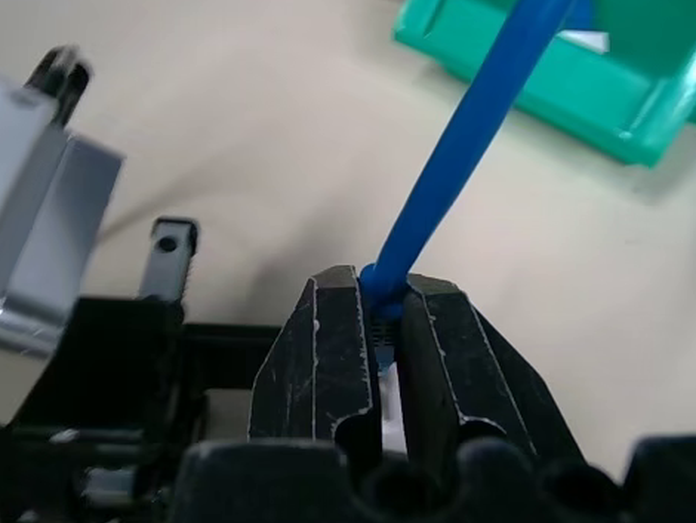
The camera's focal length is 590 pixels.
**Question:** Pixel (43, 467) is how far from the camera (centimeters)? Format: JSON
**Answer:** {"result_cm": 11.4}

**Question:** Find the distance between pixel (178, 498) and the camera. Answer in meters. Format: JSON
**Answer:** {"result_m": 0.056}

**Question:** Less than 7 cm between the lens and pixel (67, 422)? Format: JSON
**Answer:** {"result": false}

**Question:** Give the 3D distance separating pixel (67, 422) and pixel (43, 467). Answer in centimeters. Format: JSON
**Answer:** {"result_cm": 1.1}

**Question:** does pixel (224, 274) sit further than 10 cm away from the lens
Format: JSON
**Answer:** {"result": true}

